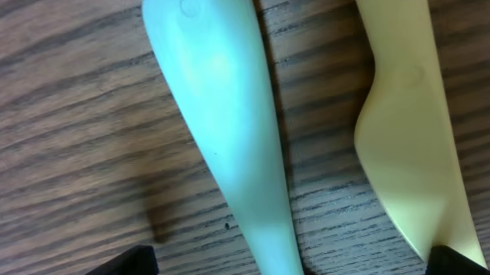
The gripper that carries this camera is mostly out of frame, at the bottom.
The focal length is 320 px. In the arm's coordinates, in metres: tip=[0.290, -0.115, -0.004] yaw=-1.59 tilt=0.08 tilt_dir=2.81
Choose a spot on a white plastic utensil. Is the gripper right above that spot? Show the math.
White plastic utensil: pixel (200, 14)
Spot straight below the gripper: (285, 264)
Error right in the image ≈ -0.016 m
Error up in the image ≈ 0.069 m
Image right, in the arm's axes = (cos(yaw), sin(yaw)) = (cos(-1.59), sin(-1.59)) = (-0.019, -1.000)
Image up, in the arm's axes = (-sin(yaw), cos(yaw)) = (1.000, -0.019)
Move = error right × image right + error up × image up = -0.016 × (-0.019, -1.000) + 0.069 × (1.000, -0.019) = (0.069, 0.015) m
Goal = tip + move = (0.290, -0.115) + (0.069, 0.015) = (0.359, -0.100) m
Distance to move = √(0.069² + 0.015²) = 0.071 m
Lined up (within 0.02 m)? 0.071 ≥ 0.02, so no
